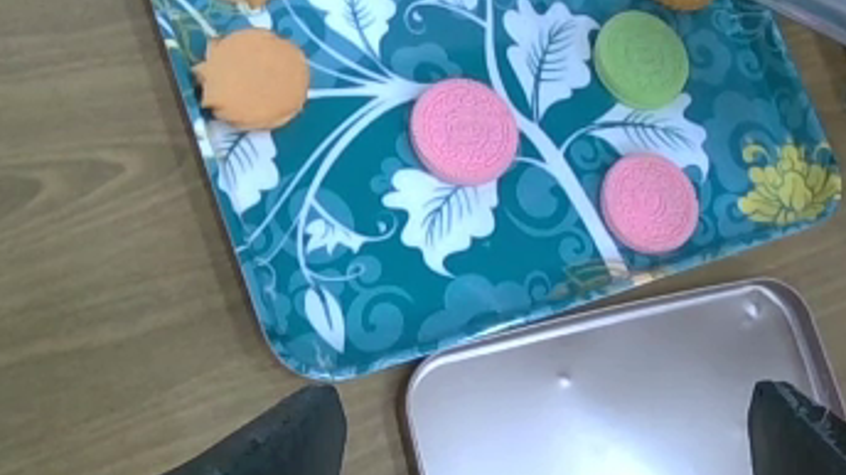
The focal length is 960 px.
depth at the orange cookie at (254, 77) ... 352mm
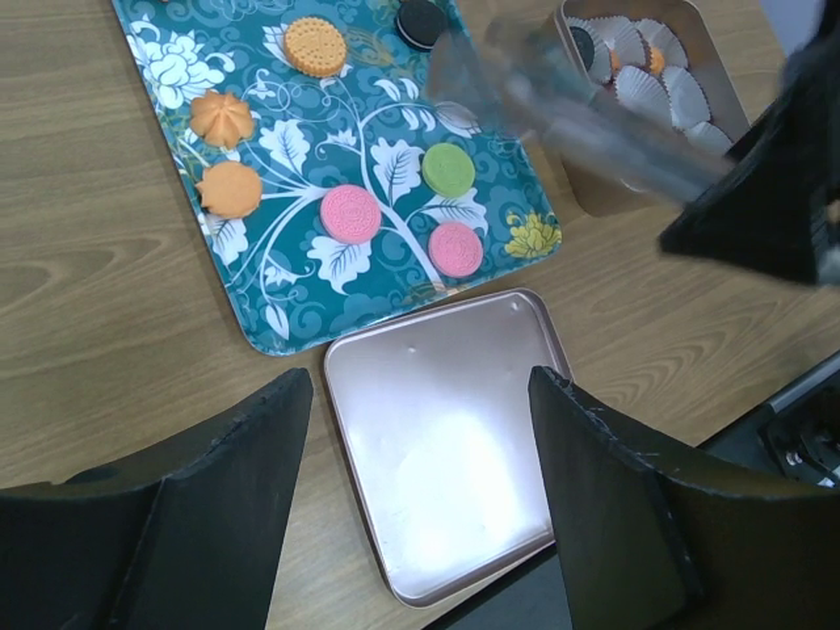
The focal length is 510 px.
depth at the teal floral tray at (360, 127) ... 396mm
